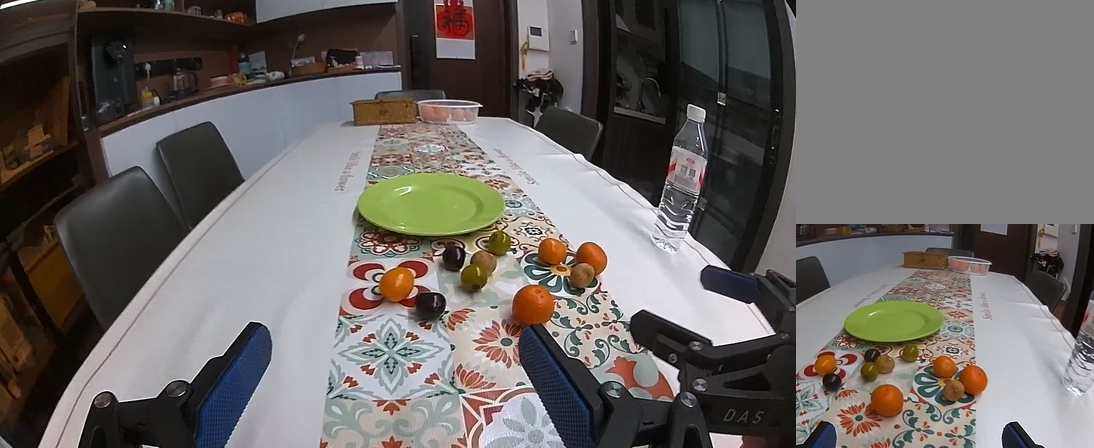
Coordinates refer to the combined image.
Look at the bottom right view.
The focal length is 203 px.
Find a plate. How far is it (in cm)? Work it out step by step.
Location: (893, 321)
Edge pixels: (843, 323), (944, 319)
Size in pixels = sqrt((944 - 843)^2 + (323 - 319)^2) = 101 px
True size ≈ 21.9 cm
Distance = focal length * true size / size in pixels = 203 * 21.9 / 101 = 44.0 cm
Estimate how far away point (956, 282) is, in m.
0.83
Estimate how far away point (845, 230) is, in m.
1.82
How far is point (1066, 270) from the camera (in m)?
1.52
